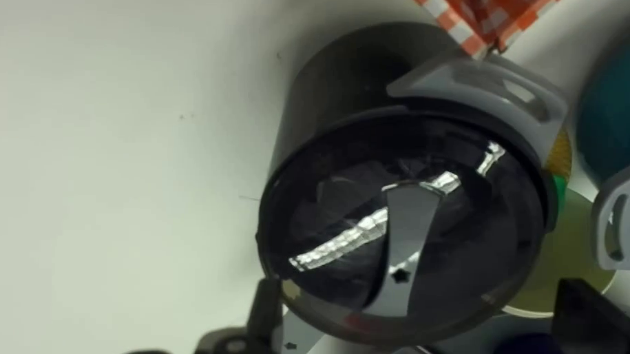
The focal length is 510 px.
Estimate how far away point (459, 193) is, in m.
0.177
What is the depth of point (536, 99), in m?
0.167
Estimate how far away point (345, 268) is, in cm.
19.8
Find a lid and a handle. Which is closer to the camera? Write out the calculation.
Lid: at (403, 222), depth ≈ 17.9 cm
Handle: at (623, 194), depth ≈ 20.0 cm
Comparison: 17.9 < 20.0
Closer to the camera: lid
